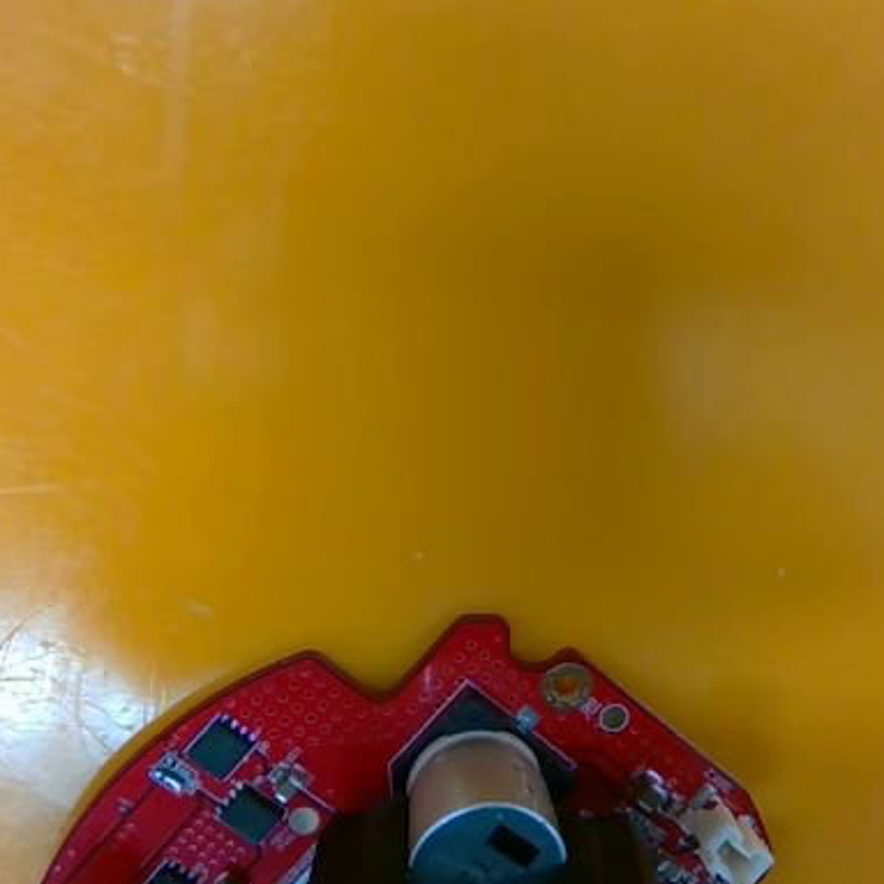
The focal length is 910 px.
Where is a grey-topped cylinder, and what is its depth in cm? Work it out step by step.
Position in the image: (481, 866)
Edges: (408, 840), (558, 835)
Size in pixels = sqrt((558 - 408)^2 + (840 - 835)^2) = 150 px
True size ≈ 1.5 cm
Distance = focal length * true size / size in pixels = 910 * 1.5 / 150 = 9.1 cm
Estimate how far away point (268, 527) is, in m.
0.094
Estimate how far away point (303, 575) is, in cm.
9.7
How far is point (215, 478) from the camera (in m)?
0.091
